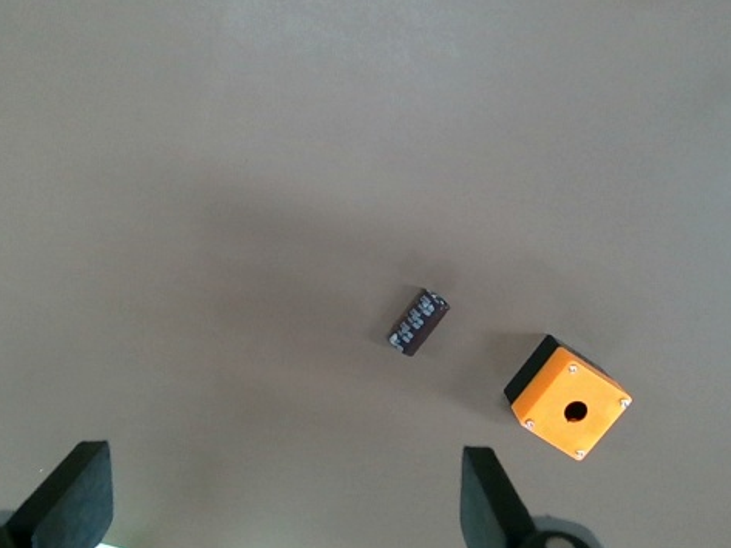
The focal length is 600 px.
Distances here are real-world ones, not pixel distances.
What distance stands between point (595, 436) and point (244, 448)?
1.133 feet

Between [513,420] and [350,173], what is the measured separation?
30.5cm

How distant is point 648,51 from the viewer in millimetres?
529

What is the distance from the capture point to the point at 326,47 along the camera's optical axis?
519mm

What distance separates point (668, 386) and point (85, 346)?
1.936 ft

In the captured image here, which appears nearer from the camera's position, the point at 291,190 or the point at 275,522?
the point at 291,190

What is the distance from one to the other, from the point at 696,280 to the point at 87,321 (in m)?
0.60

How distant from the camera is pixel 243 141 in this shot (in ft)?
1.77

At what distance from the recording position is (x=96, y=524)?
14.1 centimetres

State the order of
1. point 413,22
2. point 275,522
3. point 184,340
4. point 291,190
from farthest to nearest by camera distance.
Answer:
point 275,522
point 184,340
point 291,190
point 413,22

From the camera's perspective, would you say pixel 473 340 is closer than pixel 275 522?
Yes

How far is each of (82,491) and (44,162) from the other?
497mm

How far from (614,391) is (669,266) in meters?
0.14

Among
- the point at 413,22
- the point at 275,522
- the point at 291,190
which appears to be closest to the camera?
the point at 413,22

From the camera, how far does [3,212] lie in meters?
0.55

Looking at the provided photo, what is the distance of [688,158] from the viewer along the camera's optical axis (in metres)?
0.56

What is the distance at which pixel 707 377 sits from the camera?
0.62 m

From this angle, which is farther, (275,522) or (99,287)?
(275,522)

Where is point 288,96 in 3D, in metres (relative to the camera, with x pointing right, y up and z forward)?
(-0.070, 0.161, 0.531)

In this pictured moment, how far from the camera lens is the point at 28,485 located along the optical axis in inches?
25.06

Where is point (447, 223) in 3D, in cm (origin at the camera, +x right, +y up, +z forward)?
(7.6, 4.9, 56.9)

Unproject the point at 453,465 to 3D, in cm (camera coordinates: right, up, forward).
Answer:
(9.1, -20.0, 64.3)

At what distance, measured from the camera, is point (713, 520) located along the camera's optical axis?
67.1 centimetres
